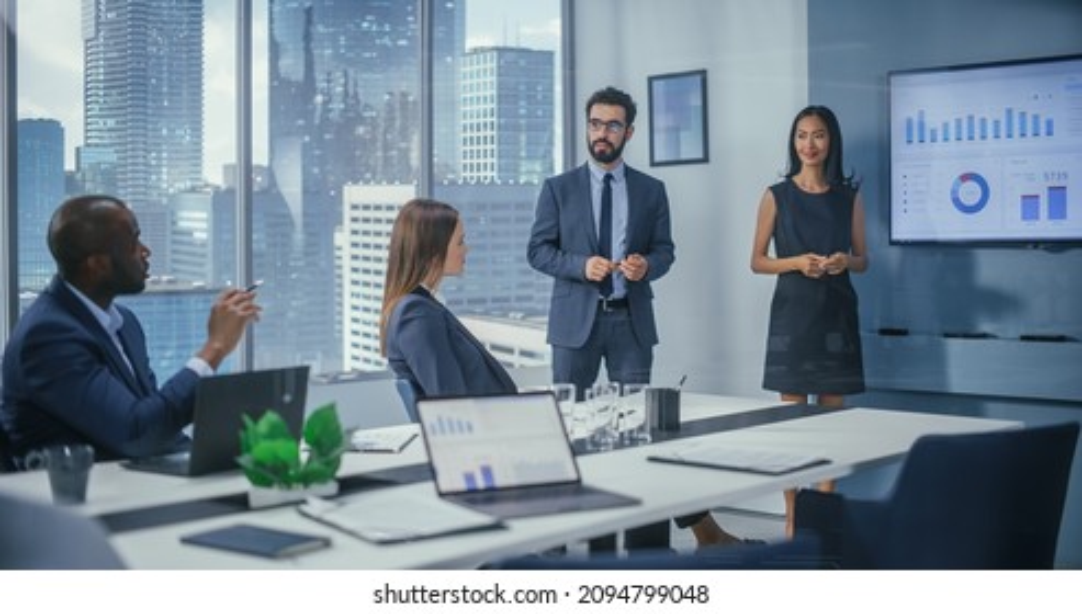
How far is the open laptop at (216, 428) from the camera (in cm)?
272.5
